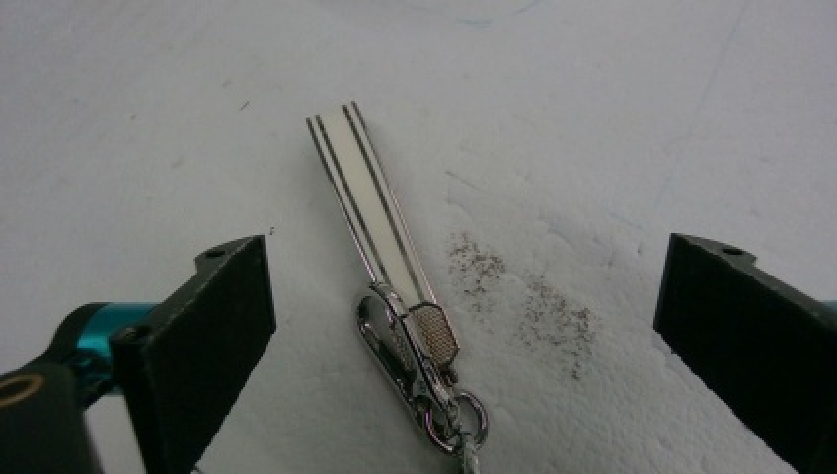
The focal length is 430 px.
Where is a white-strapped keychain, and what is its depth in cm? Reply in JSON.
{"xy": [407, 334], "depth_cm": 11.3}
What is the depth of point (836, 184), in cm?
13.6
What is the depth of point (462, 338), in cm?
12.5
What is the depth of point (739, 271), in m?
0.074
